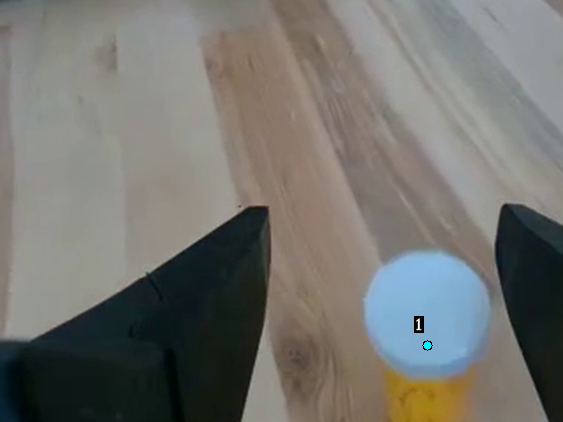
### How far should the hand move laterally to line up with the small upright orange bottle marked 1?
0.9 centimetres right

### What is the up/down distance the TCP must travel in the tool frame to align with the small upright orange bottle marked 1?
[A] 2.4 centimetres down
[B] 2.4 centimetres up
A

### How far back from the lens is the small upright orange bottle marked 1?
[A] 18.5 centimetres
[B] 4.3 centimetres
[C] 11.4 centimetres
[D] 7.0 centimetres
C

